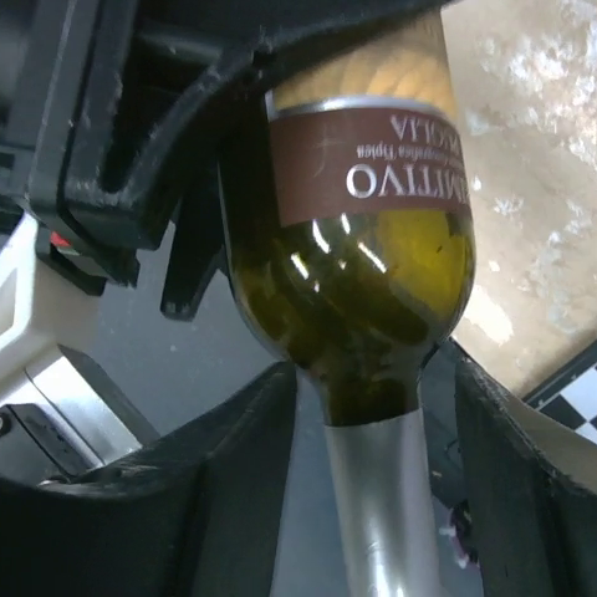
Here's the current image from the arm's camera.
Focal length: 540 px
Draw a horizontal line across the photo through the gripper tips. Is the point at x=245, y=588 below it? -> Yes.
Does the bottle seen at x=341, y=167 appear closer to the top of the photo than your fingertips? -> Yes.
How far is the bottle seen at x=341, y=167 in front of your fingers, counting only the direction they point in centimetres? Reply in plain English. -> Looks like 3.2 cm.
